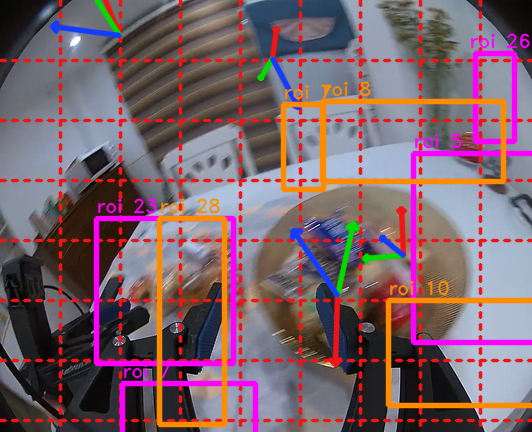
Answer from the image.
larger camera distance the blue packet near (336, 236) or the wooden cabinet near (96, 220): The wooden cabinet
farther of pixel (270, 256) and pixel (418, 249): Pixel (270, 256)
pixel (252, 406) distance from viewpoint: 18.1 cm
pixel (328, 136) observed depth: 68.2 cm
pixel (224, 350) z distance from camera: 24.9 cm
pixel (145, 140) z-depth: 151.9 cm
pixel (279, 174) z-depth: 60.3 cm
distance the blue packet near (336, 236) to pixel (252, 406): 23.3 cm
